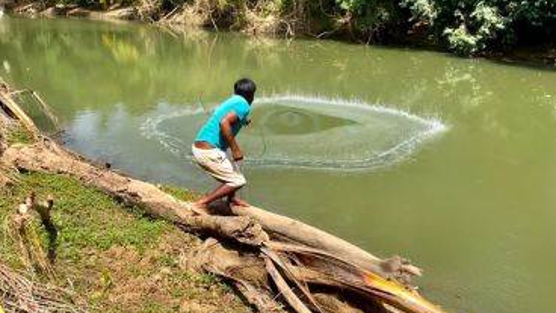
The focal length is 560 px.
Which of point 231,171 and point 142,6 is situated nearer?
point 231,171

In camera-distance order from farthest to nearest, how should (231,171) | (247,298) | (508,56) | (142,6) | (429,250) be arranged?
1. (142,6)
2. (508,56)
3. (429,250)
4. (231,171)
5. (247,298)

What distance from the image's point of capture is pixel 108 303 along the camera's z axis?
426cm

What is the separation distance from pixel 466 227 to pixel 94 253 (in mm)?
4288

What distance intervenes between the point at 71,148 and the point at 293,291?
6.17 meters

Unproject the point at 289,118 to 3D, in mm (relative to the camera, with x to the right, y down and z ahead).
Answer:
(225, -770, 11256)

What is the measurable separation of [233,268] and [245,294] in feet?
0.96

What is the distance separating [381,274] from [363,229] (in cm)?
242

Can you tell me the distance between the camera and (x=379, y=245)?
20.5 ft

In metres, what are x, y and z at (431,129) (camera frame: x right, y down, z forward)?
(2.98, -0.54, 10.92)

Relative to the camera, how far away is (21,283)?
401cm

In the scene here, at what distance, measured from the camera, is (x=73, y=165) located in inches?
252

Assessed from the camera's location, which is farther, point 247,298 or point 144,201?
point 144,201

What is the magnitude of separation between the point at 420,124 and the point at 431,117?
0.84 metres

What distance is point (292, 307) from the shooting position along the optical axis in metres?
4.30

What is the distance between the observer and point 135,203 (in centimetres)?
557

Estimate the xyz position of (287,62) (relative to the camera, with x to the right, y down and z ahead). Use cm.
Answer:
(33, -325, 1916)

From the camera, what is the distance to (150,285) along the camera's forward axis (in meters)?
4.54

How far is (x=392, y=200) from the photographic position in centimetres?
745

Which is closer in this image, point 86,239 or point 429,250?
point 86,239

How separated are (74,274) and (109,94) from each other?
1007 centimetres

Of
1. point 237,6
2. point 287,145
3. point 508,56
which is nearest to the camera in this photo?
point 287,145

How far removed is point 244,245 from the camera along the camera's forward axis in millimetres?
4713
